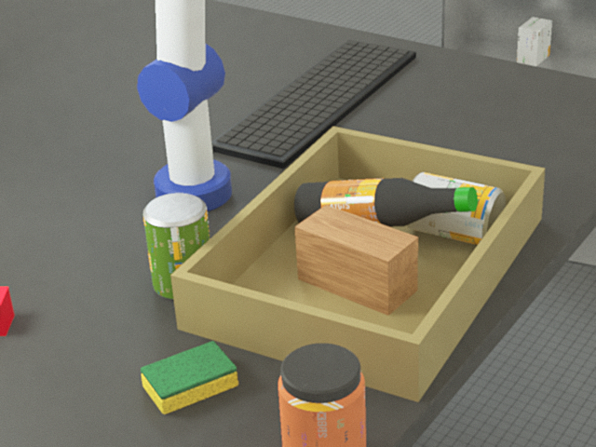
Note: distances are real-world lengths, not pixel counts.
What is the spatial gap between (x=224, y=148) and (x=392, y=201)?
1.247 ft

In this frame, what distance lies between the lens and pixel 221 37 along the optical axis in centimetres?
206.3

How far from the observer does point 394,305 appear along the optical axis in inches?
51.81

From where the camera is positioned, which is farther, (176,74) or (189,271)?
(176,74)

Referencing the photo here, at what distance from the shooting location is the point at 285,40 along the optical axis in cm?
203.7

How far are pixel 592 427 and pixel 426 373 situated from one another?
968mm

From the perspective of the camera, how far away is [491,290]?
1.34 meters

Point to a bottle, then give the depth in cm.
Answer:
(384,199), 137.3 cm

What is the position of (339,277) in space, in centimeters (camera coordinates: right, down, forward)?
(4.8, 6.4, 133.5)

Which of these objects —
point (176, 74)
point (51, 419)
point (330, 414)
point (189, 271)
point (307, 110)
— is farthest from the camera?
point (307, 110)

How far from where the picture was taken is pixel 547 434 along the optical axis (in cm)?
203.7

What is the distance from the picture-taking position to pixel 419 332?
3.815 ft

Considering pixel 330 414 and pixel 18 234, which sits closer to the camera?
pixel 330 414

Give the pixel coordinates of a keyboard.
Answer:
(312, 103)

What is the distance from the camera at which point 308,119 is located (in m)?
1.72

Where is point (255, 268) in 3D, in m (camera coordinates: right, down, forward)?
(-0.052, 0.056, 1.408)

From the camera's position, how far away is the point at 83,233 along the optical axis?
59.27 inches

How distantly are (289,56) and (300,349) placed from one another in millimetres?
987

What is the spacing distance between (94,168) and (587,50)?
3.954 feet
